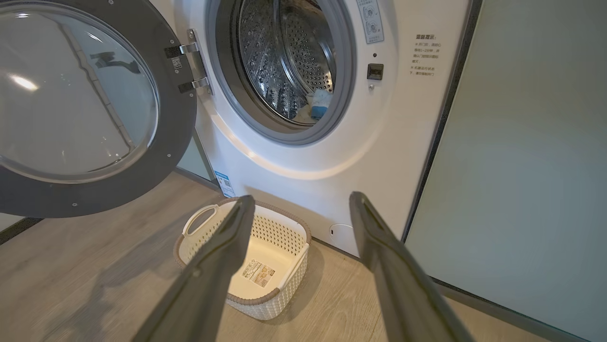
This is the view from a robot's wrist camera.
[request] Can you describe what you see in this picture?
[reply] A white front-loading washing machine stands with its round door open, and an empty-looking cream plastic basket sits on the floor in front of it, between your two gripper fingers and the machine.
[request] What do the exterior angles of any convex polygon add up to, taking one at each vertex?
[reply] They add up to 360 degrees.
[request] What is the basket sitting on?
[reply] The wood-look floor
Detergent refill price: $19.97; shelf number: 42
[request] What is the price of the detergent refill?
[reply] $19.97
[request] What is the depth value of the drum at pixel column 284, row 62? Tell me briefly.
[reply] Roughly 0.672 m.
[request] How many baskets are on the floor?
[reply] One
